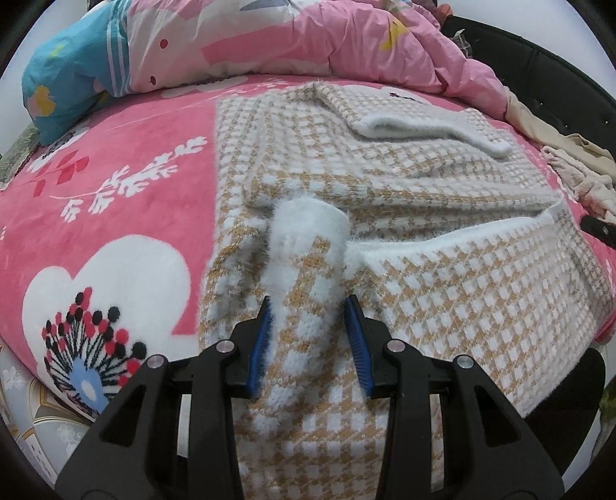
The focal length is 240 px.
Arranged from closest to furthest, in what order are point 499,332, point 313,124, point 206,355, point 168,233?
point 206,355 → point 499,332 → point 168,233 → point 313,124

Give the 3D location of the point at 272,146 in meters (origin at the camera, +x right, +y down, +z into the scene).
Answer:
(-0.024, -0.066, 0.146)

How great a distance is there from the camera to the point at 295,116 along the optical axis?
0.184 meters

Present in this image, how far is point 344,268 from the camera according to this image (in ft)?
0.389

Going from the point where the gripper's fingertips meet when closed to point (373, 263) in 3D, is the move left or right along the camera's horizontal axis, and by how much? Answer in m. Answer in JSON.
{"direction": "right", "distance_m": 0.033}

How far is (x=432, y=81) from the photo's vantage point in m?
0.394

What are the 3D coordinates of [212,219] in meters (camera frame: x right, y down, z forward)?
(-0.068, -0.018, 0.155)

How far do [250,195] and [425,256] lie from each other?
0.102 metres

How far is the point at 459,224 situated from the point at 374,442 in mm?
147

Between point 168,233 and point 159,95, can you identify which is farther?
point 159,95

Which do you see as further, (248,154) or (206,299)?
(248,154)

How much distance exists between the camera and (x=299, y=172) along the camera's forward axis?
5.25 inches

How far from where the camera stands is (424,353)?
0.326 ft

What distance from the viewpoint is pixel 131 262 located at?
0.128 meters

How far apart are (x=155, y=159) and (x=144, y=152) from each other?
0.033 m

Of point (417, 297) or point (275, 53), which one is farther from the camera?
point (275, 53)

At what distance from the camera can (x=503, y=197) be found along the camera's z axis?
142 mm

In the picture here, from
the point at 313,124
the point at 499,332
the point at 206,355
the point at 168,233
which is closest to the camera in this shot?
the point at 206,355

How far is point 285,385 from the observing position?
0.271 feet

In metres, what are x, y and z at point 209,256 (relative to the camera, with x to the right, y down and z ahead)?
(-0.062, 0.007, 0.138)

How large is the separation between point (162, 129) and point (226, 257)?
0.247 metres

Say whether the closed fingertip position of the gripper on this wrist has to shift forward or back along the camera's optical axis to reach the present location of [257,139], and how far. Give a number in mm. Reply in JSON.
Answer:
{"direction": "forward", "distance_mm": 39}

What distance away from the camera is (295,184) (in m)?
0.127

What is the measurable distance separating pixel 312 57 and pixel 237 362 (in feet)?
1.658

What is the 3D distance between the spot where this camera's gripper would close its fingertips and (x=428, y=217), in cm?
9.6

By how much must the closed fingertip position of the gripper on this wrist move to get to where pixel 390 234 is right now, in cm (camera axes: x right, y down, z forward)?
(5.0, -4.2, 1.0)

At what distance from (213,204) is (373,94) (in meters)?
0.224
